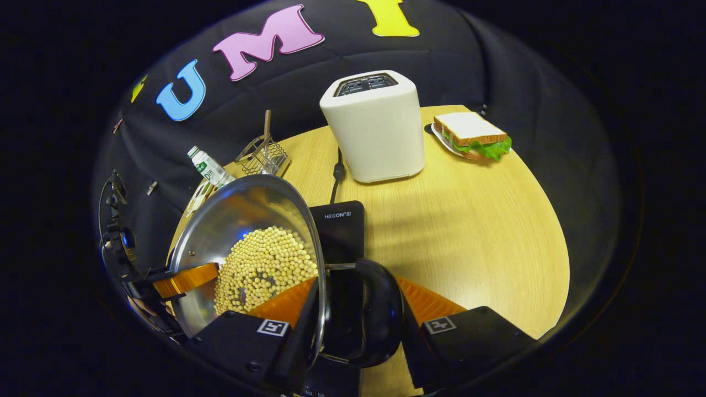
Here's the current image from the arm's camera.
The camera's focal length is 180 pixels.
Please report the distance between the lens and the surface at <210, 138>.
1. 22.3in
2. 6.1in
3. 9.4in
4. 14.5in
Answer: 1.
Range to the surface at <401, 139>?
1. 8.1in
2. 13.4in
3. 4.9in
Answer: 1.
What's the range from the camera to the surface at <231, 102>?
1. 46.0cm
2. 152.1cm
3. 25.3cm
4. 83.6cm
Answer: 1.
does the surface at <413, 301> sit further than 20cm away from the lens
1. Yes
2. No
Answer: 2.
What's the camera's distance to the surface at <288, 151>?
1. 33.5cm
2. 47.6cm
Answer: 2.
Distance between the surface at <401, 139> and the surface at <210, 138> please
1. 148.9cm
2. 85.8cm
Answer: 2.
